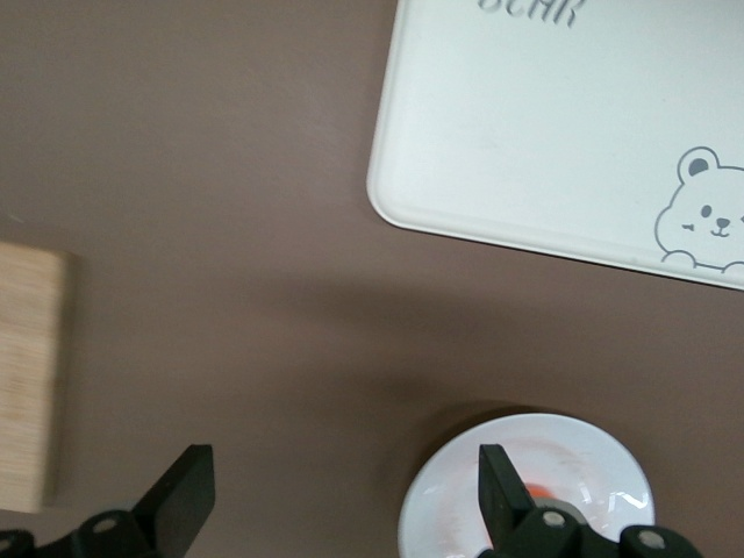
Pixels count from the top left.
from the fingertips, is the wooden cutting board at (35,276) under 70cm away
yes
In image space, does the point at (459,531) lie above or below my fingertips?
below
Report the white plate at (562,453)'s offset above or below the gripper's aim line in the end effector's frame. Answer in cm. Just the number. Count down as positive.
11.2
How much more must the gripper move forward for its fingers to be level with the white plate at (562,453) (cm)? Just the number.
23.2
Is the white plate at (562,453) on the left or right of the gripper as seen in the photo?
right
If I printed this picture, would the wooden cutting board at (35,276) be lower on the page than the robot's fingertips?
no
